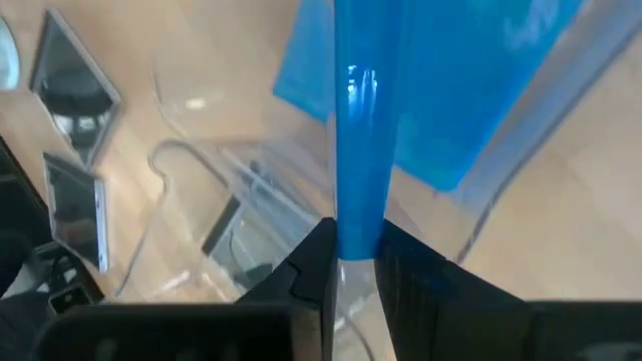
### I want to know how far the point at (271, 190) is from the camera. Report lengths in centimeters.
Its depth is about 28 centimeters.

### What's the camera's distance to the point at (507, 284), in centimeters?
It's 20 centimeters away.

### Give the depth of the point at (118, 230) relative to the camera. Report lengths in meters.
I'd estimate 0.42 meters.

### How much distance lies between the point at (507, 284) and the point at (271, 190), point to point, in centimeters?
About 19 centimeters.

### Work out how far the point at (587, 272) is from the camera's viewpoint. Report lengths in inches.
The point at (587, 272) sits about 7 inches away.

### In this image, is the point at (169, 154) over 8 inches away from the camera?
yep

